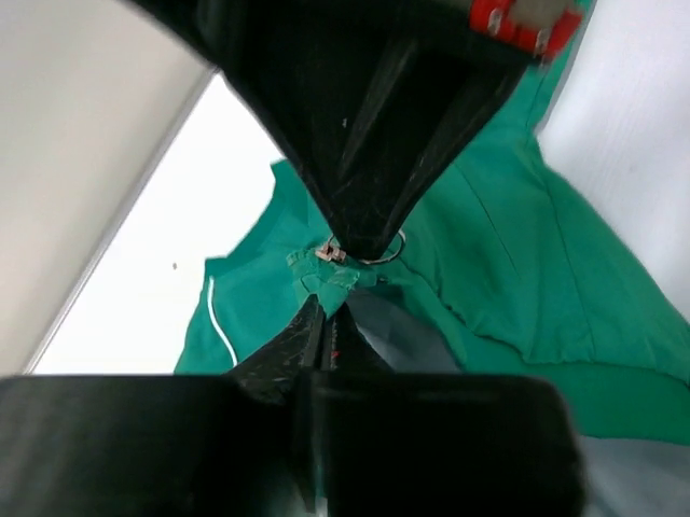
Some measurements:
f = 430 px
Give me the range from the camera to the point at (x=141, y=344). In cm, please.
about 49.7 centimetres
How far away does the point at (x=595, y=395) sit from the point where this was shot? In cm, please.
about 27.5 centimetres
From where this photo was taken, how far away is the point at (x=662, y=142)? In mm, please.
about 336 millimetres
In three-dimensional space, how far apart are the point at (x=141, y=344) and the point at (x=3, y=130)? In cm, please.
about 30.2 centimetres
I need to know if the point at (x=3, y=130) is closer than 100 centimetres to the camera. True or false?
true
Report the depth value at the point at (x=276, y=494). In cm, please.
about 6.4 centimetres
